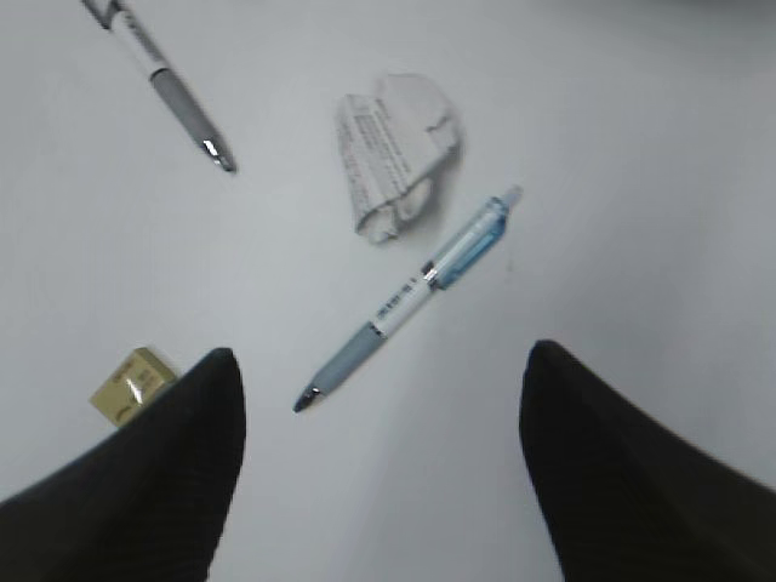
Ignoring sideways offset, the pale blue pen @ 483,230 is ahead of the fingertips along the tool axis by 14.9 centimetres.
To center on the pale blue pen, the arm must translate right.
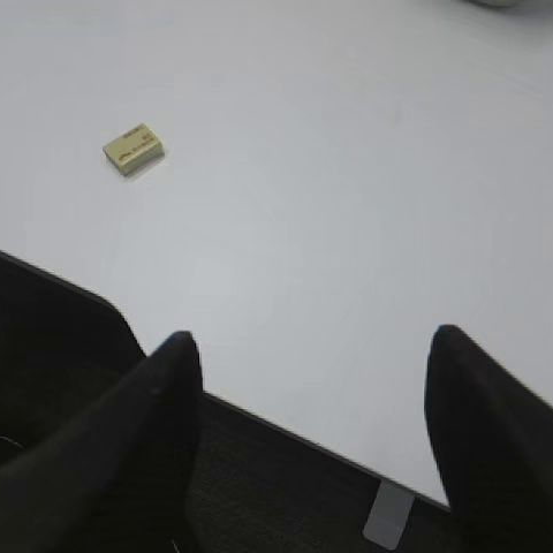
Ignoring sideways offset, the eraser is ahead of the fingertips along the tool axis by 26.7 centimetres.
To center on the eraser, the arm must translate left.
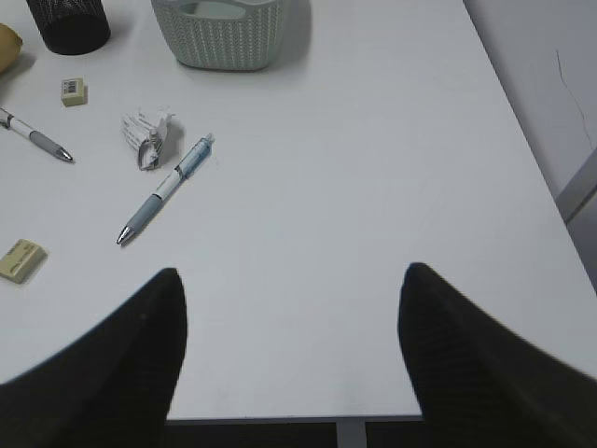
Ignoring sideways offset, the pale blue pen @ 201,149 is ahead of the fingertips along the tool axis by 33.6 centimetres.
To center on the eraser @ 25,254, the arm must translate left.
